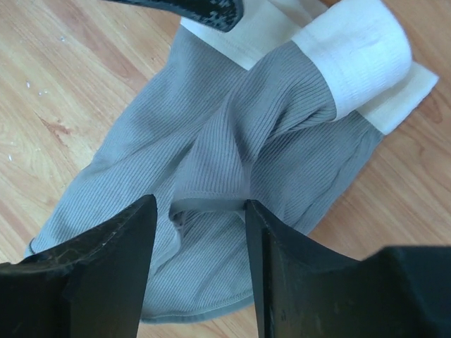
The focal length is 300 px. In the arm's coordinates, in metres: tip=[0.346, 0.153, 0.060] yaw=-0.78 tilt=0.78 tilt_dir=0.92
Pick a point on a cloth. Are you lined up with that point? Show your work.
Cloth: at (240, 128)
Where the gripper would land if lowered vertically: (199, 203)
Offset right in the picture: about 0.020 m
Offset up in the picture: about 0.037 m
Picture right, in the arm's axes = (cos(yaw), sin(yaw)) = (cos(-0.78), sin(-0.78)) = (0.711, -0.703)
Picture up, in the arm's axes = (-sin(yaw), cos(yaw)) = (0.703, 0.711)
Move = offset right * picture right + offset up * picture up = 0.020 * (0.711, -0.703) + 0.037 * (0.703, 0.711) = (0.040, 0.012) m
Goal = tip + move = (0.346, 0.153) + (0.040, 0.012) = (0.386, 0.165) m
Distance to move = sqrt(0.040^2 + 0.012^2) = 0.042 m
Lined up (within 0.02 m)? 0.042 >= 0.02, so no
